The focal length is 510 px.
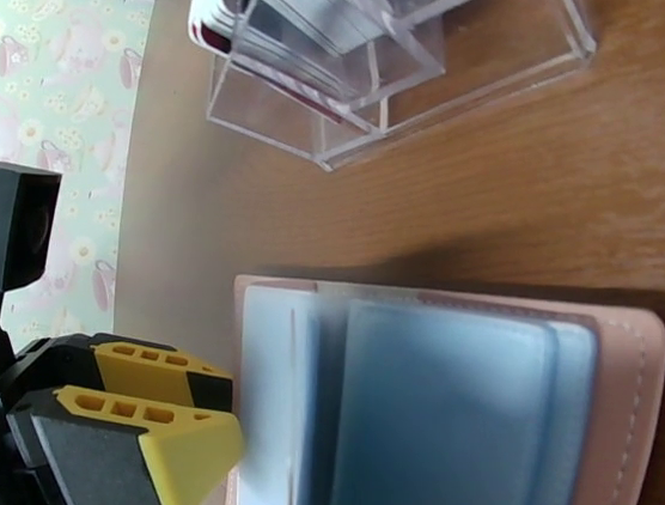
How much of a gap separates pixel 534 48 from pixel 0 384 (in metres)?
0.186

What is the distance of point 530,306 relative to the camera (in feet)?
0.285

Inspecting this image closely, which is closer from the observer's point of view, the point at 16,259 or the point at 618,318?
the point at 618,318

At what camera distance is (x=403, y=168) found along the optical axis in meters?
0.126

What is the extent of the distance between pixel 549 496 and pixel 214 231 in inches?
8.32

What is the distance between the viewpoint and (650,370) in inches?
2.47

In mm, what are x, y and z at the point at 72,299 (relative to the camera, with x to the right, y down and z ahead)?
(-350, 61, 614)

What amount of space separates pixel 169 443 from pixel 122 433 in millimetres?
14

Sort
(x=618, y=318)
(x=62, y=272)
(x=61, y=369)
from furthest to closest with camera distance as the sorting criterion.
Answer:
(x=62, y=272), (x=61, y=369), (x=618, y=318)

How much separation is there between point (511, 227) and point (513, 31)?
0.043 metres

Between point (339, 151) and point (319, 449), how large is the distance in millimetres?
82

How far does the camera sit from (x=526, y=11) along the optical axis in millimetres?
92

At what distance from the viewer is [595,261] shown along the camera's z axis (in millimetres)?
77

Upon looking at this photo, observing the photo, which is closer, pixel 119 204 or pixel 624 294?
pixel 624 294

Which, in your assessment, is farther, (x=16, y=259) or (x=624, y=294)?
(x=16, y=259)

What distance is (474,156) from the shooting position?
0.105m

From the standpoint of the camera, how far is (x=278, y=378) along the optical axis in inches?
5.49

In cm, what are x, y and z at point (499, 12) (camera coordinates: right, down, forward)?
(3.8, -5.4, 9.9)

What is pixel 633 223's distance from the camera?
71mm

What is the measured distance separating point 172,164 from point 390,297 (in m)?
0.281

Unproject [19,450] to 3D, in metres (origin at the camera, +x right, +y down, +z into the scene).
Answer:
(-0.100, 0.062, 0.128)

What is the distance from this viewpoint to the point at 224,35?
0.316 ft

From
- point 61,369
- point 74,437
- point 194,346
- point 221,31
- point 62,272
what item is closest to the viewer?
point 221,31
